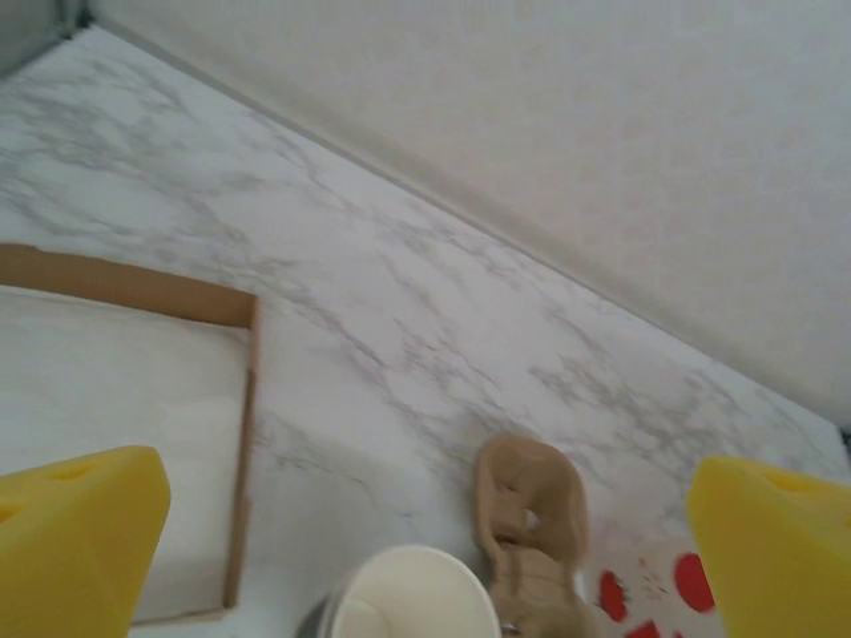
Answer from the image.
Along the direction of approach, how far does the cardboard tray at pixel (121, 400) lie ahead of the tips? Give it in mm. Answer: 205 millimetres
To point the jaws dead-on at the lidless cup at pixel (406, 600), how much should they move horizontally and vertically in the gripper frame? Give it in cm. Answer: 1.4 centimetres to the left, 22.7 centimetres down
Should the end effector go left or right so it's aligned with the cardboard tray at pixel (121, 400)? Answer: Left
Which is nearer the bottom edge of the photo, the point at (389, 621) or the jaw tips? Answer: The point at (389, 621)
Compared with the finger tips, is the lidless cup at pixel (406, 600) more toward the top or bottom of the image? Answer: Bottom
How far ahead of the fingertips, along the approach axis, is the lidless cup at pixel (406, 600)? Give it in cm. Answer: 11.7 centimetres
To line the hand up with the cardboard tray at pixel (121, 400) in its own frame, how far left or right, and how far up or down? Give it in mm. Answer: 210 millimetres to the left, 150 millimetres down
